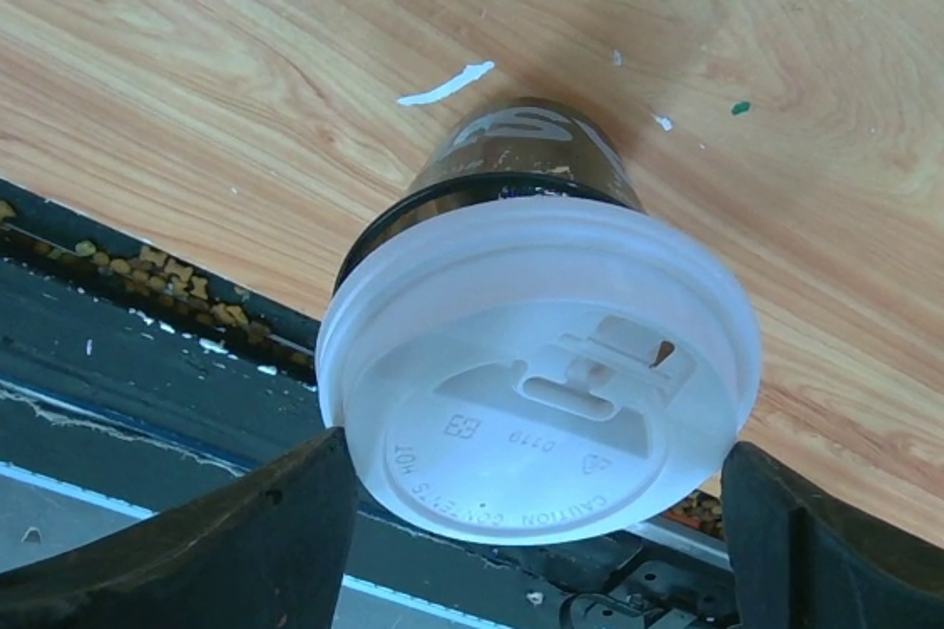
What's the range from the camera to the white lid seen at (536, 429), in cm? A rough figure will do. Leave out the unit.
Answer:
13
